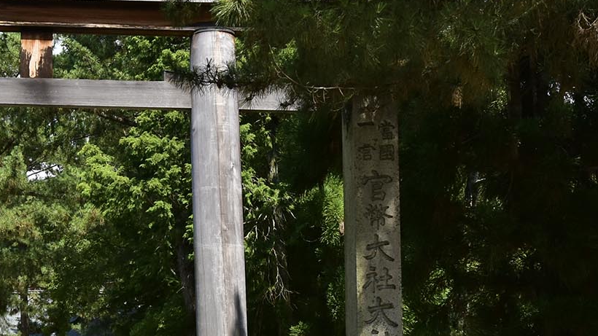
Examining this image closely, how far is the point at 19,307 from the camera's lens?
27.7m

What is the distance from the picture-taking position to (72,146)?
1159 inches

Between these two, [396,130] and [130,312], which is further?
[130,312]

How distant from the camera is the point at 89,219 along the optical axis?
83.1 feet

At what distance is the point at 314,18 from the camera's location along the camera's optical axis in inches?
268

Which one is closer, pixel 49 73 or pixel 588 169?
pixel 588 169

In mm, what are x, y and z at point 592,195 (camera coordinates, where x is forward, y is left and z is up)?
(9523, -2484, -236)

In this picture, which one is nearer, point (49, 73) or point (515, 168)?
point (515, 168)

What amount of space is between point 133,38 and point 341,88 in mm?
15957

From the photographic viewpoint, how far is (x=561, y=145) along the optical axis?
9.97 m

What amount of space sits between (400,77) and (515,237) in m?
3.08

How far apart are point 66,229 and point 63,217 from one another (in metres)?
0.44

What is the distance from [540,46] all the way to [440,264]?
369cm

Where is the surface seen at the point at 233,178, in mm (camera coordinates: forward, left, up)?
(13452, 811, -125)

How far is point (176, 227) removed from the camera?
20.8m

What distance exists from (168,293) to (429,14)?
18213 millimetres

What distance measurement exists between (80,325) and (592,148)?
2881cm

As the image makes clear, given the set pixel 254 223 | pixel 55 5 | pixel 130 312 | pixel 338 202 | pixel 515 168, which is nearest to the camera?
pixel 515 168

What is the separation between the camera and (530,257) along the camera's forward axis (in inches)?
403

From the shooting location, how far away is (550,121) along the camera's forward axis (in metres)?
9.51

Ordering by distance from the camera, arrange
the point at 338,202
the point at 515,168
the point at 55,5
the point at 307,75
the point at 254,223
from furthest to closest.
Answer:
the point at 254,223 > the point at 338,202 > the point at 55,5 > the point at 515,168 > the point at 307,75

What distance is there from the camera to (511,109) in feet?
34.3

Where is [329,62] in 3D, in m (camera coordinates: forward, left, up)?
(6.91, -0.19, 0.66)
